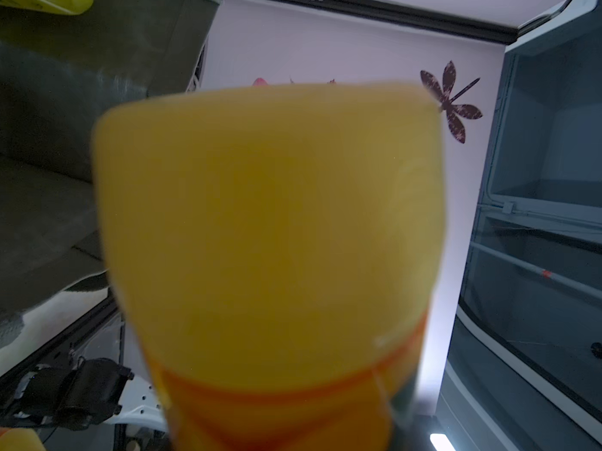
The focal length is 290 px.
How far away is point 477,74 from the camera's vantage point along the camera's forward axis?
763 millimetres

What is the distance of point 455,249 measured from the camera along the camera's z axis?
836 millimetres

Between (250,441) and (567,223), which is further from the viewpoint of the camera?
(567,223)

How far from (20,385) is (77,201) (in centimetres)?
40.2

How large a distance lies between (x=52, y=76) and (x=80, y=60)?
2.8cm

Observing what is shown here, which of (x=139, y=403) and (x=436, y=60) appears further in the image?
(x=436, y=60)

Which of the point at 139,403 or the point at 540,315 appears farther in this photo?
the point at 540,315

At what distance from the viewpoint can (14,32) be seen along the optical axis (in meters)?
0.218

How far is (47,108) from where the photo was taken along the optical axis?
0.782 ft

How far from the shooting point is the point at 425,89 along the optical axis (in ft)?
2.487

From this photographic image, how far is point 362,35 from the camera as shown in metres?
0.724

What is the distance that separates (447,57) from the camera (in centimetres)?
75.0

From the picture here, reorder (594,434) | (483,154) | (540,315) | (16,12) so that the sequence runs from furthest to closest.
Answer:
(540,315), (594,434), (483,154), (16,12)

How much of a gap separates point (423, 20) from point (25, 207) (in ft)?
2.829

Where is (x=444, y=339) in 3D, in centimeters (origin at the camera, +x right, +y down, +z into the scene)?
(41.8, 31.0, 87.1)

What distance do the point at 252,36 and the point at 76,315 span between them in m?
0.718

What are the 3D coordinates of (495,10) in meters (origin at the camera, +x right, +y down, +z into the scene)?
(0.459, -0.478, 0.673)

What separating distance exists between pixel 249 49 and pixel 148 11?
52.9 centimetres

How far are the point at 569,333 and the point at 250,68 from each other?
2726 mm

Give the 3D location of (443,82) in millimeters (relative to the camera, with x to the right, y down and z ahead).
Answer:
(376, -356, 759)

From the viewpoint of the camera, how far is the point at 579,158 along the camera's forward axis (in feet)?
7.660

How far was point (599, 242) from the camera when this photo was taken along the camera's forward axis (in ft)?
6.281

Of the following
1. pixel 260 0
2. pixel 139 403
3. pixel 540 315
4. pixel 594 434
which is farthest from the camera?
pixel 540 315
